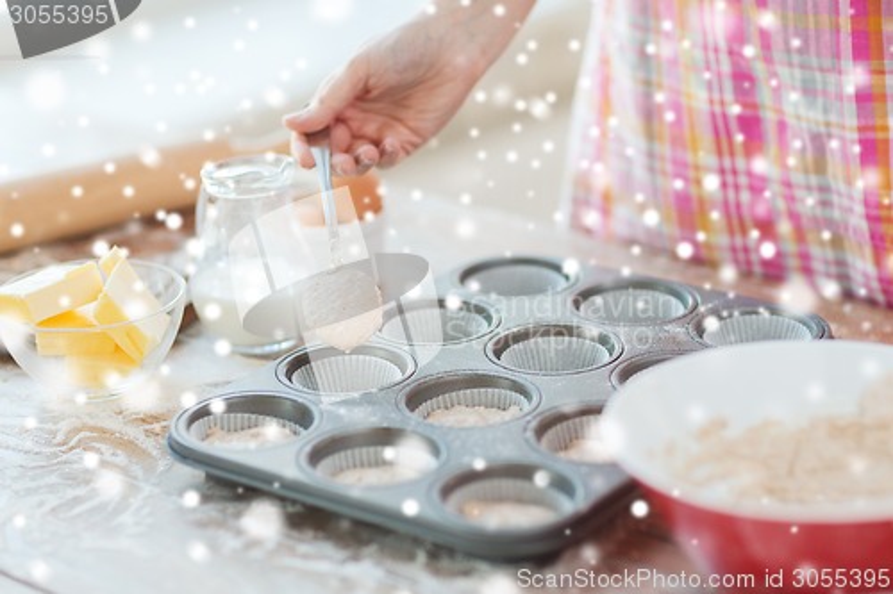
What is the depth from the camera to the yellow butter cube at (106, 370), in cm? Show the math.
Edges: (70, 373), (137, 364)
Physical span parallel to the image plane ≈ 3.7 cm
Span in the image = √((137 − 70)² + (373 − 364)²) = 68 px
Focal length ≈ 2210 px
Distance = focal length × physical span / span in the image = 2210 × 3.7 / 68 = 120.2 cm
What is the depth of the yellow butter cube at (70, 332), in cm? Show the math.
Edges: (35, 343), (115, 343)
Physical span parallel to the image plane ≈ 4.4 cm
Span in the image = 115 − 35 = 80 px
Distance = focal length × physical span / span in the image = 2210 × 4.4 / 80 = 121.5 cm
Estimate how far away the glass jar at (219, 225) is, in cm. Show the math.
Edges: (260, 153), (239, 353)
Physical span parallel to the image plane ≈ 11.8 cm
Span in the image = √((260 − 239)² + (353 − 153)²) = 201 px
Distance = focal length × physical span / span in the image = 2210 × 11.8 / 201 = 129.7 cm
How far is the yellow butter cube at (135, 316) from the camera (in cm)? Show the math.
Edges: (104, 282), (161, 340)
Physical span parallel to the image plane ≈ 4.5 cm
Span in the image = √((161 − 104)² + (340 − 282)²) = 81 px
Distance = focal length × physical span / span in the image = 2210 × 4.5 / 81 = 122.8 cm
